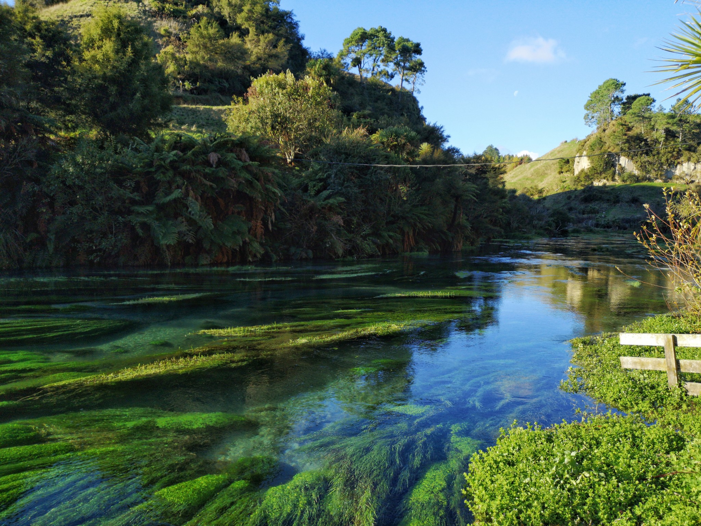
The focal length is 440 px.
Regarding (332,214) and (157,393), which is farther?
(332,214)

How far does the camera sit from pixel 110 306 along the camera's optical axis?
33.6ft

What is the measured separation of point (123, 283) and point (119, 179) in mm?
5951

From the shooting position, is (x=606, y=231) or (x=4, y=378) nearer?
(x=4, y=378)

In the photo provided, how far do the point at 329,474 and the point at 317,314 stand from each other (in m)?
6.48

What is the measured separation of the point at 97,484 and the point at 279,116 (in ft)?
85.5

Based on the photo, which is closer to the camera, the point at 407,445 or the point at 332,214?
the point at 407,445

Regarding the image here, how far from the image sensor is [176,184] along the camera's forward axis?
17.4 m

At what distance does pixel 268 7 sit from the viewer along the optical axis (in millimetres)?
60219

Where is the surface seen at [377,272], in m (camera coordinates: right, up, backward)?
(1.16, -0.39, -18.67)

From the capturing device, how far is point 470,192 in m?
33.5

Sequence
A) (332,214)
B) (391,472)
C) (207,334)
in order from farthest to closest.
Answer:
(332,214) → (207,334) → (391,472)

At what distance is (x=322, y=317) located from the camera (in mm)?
9758

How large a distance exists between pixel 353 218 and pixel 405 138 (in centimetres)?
845

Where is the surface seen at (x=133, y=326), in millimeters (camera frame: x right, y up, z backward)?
(-4287, -1247, -8648)

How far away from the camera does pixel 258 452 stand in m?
4.04

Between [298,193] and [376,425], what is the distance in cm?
1898

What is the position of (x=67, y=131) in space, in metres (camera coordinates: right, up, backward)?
(-14.20, 6.60, -22.02)

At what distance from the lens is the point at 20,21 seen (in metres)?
22.3

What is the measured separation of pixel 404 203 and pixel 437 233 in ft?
18.1

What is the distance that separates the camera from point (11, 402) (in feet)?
16.0

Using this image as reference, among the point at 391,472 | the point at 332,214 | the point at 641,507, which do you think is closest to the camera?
the point at 641,507

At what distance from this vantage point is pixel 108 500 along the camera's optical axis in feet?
10.5
